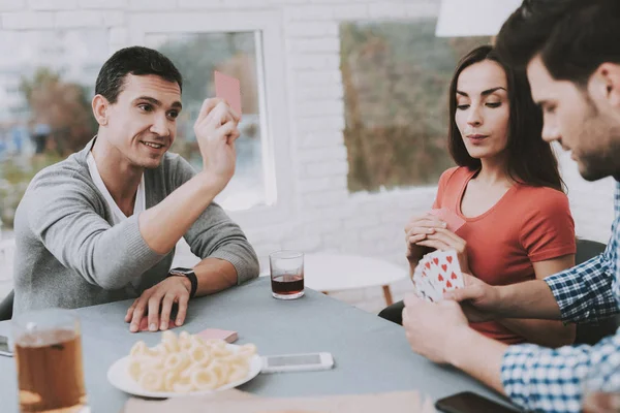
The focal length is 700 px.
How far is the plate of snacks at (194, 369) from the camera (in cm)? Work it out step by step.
Opposite edges: (110, 367), (262, 366)
Physical span across the view ≈ 24.8 cm
Span in the image = √((262 - 110)² + (367 - 366)²) = 152 px
Distance from the camera = focal length × physical span / span in the image = 700 × 24.8 / 152 = 114.2 cm
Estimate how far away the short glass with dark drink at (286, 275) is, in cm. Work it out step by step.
Opposite edges: (286, 251), (286, 299)
Physical span across the view ≈ 12.0 cm
Span in the image = 299 - 251 = 48 px
Distance from the camera = focal length × physical span / span in the image = 700 × 12.0 / 48 = 175.0 cm
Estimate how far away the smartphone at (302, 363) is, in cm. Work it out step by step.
Opposite edges: (262, 364), (334, 360)
Physical span across the view ≈ 12.9 cm
Span in the image = √((334 - 262)² + (364 - 360)²) = 72 px
Distance from the camera = focal length × physical span / span in the image = 700 × 12.9 / 72 = 125.4 cm
